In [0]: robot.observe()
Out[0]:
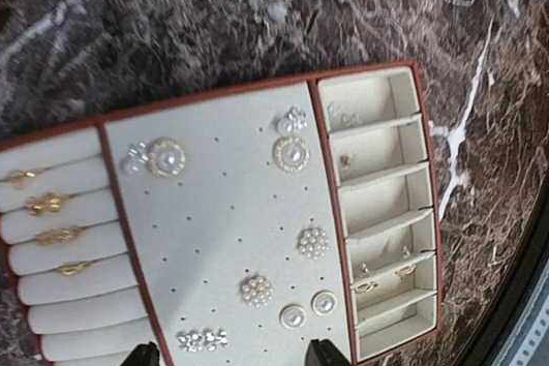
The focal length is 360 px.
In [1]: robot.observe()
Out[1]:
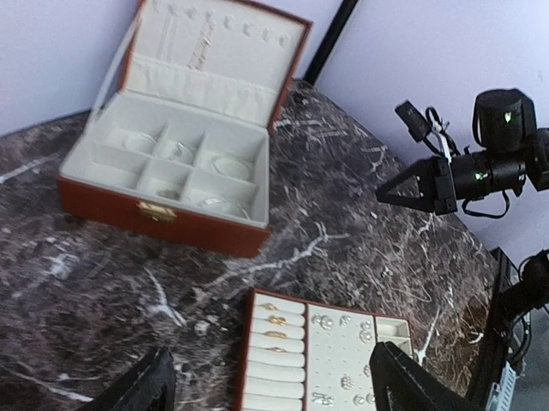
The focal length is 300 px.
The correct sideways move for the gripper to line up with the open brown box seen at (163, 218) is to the left.
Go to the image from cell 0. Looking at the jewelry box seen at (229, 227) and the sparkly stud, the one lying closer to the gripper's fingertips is the jewelry box.
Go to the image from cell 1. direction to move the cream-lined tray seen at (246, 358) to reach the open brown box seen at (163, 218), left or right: left
